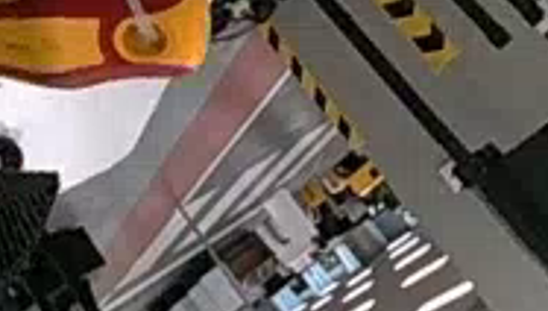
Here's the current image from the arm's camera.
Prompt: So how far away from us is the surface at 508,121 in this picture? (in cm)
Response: 256.5 cm

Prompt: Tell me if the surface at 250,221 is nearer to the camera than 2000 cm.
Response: yes

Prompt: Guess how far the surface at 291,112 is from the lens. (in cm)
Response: 567.5 cm

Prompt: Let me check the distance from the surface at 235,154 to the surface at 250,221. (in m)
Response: 4.620 m

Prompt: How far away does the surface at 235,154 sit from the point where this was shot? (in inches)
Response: 221.3 in

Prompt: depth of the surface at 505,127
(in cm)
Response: 254.0 cm

